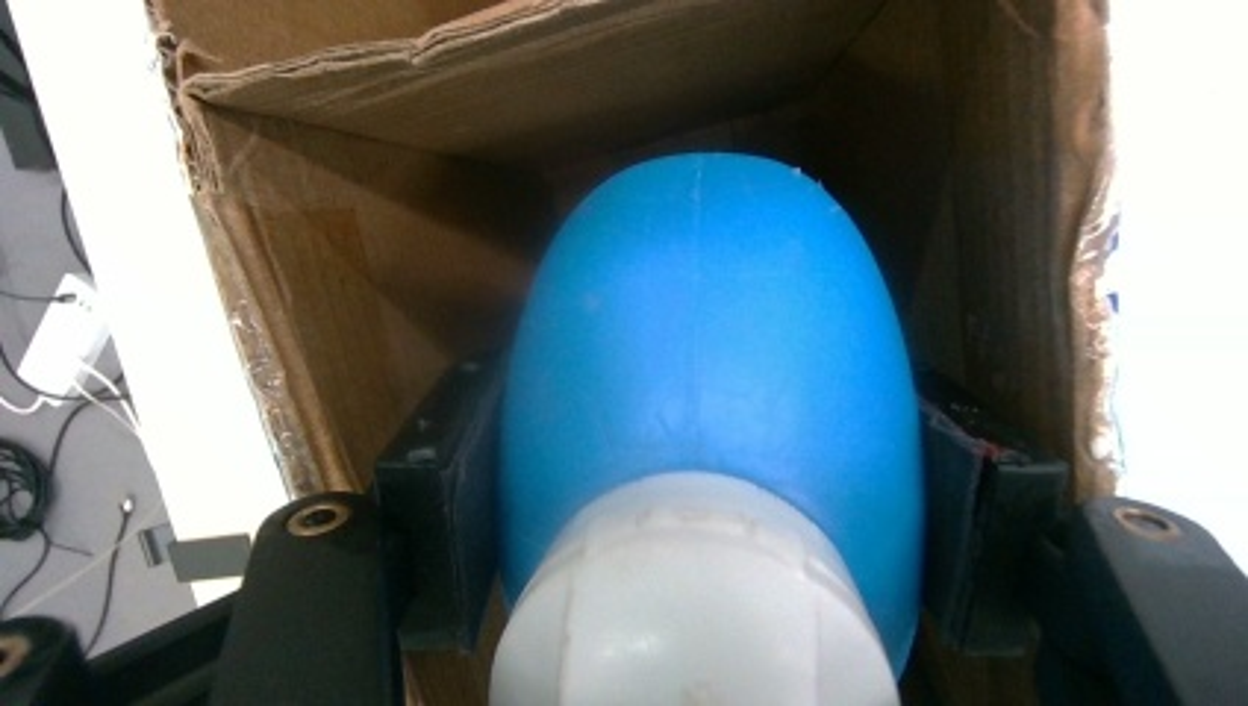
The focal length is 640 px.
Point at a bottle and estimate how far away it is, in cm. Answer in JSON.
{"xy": [690, 536], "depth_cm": 5.8}
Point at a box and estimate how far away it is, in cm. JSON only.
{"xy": [404, 125], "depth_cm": 10.4}
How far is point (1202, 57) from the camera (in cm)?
19.6
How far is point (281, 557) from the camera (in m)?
0.062
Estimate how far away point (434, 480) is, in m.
0.068
